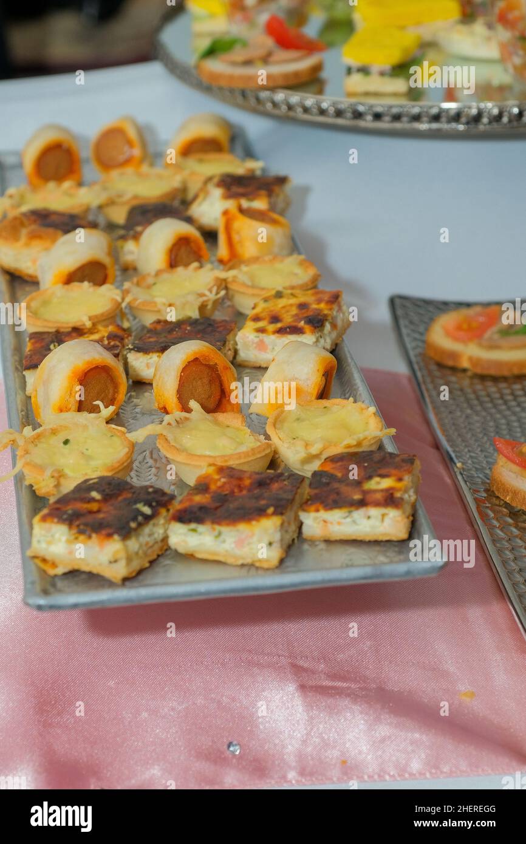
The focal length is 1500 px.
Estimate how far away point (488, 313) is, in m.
0.801
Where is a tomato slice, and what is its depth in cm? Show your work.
Pixel: (291, 36)
Opposite edges: (266, 23), (326, 49)
Apparent span = √((326 − 266)² + (49 − 23)²) = 65 px
Physical span ≈ 3.9 cm
Distance = focal length × physical span ÷ apparent span = 1500 × 3.9 ÷ 65 = 90.0 cm
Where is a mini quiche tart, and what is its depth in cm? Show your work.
Pixel: (209, 443)
Opposite edges: (131, 435), (273, 450)
Apparent span = √((273 − 131)² + (450 − 435)²) = 143 px
Physical span ≈ 5.6 cm
Distance = focal length × physical span ÷ apparent span = 1500 × 5.6 ÷ 143 = 58.7 cm
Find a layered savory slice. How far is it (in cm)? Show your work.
Pixel: (102, 528)
Opposite edges: (31, 545), (170, 513)
Apparent span = √((170 − 31)² + (545 − 513)²) = 143 px
Physical span ≈ 5.1 cm
Distance = focal length × physical span ÷ apparent span = 1500 × 5.1 ÷ 143 = 53.5 cm
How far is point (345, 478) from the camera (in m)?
0.557
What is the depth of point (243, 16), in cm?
96.4
